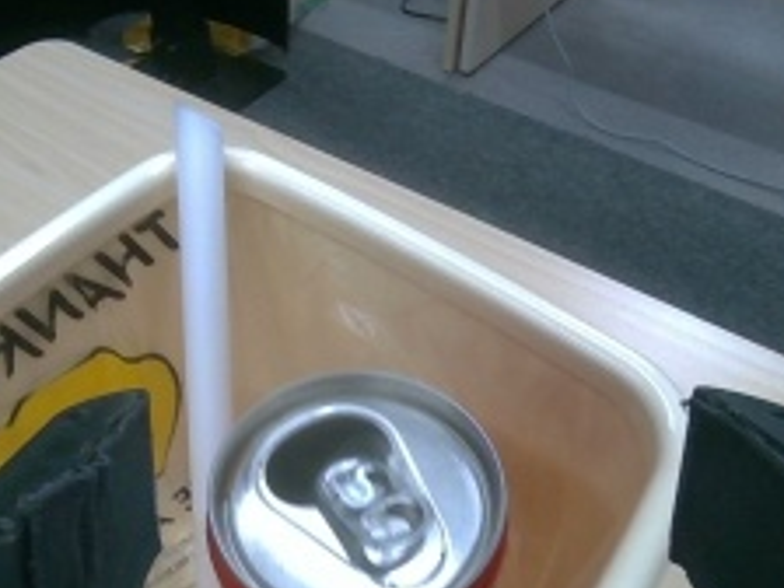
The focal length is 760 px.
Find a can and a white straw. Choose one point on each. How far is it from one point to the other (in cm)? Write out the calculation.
Can: pixel (358, 481), depth ≈ 14.2 cm
White straw: pixel (201, 138), depth ≈ 19.7 cm
Difference in the image plane ≈ 9.0 cm
Depth difference = 19.7 − 14.2 = 5.5 cm
Total distance = √(difference in the image plane² + depth difference²) = √(9.0² + 5.5²) = 10.5 cm
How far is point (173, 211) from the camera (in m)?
0.210
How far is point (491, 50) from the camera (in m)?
1.702
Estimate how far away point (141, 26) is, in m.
1.637
